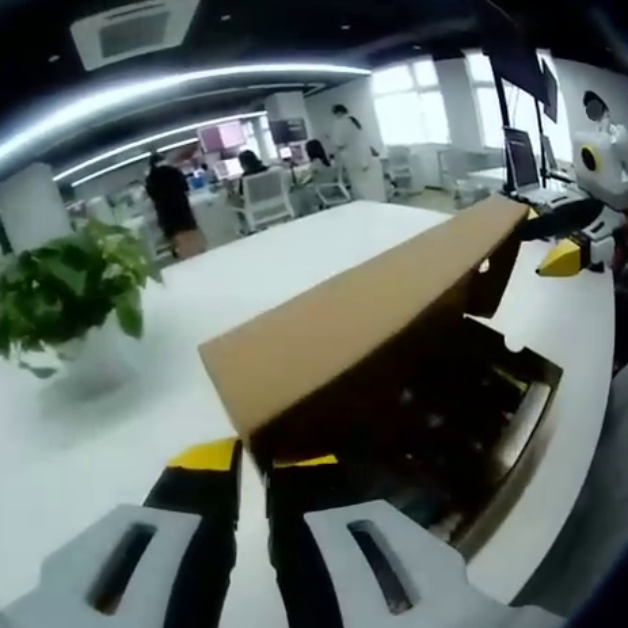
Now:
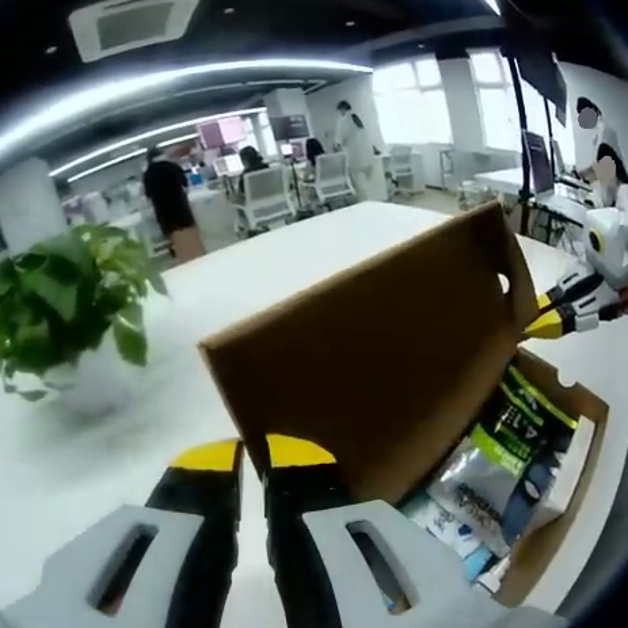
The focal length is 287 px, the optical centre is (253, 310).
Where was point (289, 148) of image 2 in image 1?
[288, 151]
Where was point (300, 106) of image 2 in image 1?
[299, 109]
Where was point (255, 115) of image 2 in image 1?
[256, 119]
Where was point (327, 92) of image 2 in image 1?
[327, 95]
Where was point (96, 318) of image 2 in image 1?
[102, 300]
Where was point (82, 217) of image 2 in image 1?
[86, 221]
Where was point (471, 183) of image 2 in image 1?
[465, 182]
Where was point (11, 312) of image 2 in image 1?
[27, 297]
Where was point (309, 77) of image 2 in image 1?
[309, 81]
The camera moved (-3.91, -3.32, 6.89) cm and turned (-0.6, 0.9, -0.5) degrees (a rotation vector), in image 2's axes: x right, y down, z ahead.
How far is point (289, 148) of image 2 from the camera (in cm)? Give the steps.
Same point in image 1: (288, 151)
Lens distortion: too large to triangulate
Depth by eye ≈ 344.8 cm
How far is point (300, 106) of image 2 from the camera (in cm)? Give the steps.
Same point in image 1: (299, 109)
Lens distortion: too large to triangulate
Depth by eye ≈ 528.7 cm
